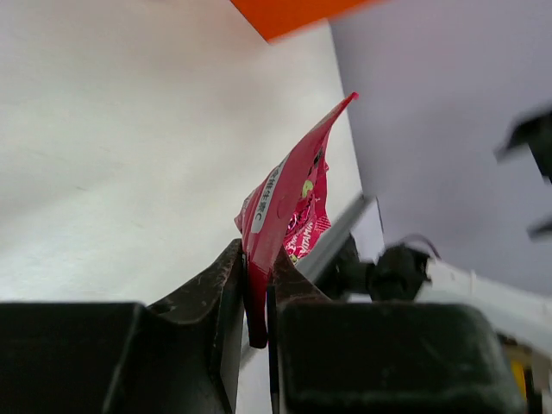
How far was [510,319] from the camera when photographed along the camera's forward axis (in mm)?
458

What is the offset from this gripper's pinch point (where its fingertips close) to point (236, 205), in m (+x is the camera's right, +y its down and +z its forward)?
(-0.033, -0.022, 0.248)

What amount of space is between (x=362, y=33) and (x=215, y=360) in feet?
2.486

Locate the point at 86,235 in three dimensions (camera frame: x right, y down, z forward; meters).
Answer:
(-0.135, 0.019, 0.249)

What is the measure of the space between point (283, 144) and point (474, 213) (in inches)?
19.29

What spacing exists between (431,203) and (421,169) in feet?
0.270

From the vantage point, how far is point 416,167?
2.438 ft

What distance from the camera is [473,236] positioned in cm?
74.2

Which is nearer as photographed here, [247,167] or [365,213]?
[247,167]

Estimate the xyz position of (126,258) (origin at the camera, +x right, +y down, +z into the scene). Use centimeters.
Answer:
(-11.7, 3.9, 27.5)

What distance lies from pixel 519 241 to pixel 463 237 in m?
0.103

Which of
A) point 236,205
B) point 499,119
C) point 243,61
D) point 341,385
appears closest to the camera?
point 341,385

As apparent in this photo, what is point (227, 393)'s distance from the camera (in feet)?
0.297

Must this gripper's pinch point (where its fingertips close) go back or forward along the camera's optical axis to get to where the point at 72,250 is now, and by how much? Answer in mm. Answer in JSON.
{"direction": "forward", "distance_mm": 90}

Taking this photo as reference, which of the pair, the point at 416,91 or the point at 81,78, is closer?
the point at 81,78

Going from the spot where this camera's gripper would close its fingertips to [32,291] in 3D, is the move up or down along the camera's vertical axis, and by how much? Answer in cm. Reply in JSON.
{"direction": "down", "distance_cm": 3.6}

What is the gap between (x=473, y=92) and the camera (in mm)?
639

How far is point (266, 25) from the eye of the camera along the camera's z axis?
0.442 meters

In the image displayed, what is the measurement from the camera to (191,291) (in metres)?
0.088

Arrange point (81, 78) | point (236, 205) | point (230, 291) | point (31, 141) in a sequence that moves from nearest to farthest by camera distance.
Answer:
1. point (230, 291)
2. point (31, 141)
3. point (81, 78)
4. point (236, 205)

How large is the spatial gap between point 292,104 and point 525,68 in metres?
0.429

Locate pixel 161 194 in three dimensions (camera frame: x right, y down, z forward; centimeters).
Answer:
(-9.8, -1.4, 30.8)

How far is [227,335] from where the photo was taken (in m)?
0.089

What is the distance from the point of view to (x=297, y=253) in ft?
0.547

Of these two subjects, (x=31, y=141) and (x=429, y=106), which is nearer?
(x=31, y=141)

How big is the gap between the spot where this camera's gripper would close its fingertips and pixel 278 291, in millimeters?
63

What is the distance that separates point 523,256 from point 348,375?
2.830 ft
